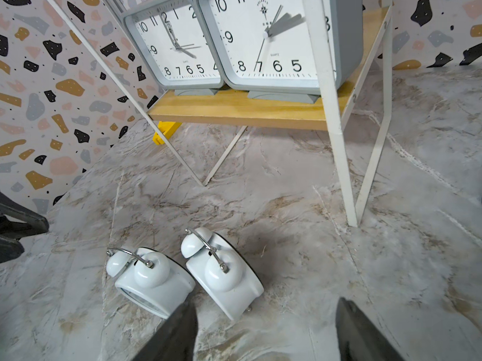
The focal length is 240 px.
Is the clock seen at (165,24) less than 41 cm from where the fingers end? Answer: yes
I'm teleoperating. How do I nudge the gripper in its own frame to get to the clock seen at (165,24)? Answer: 12.4 cm to the left, 11.3 cm up, 26.9 cm forward
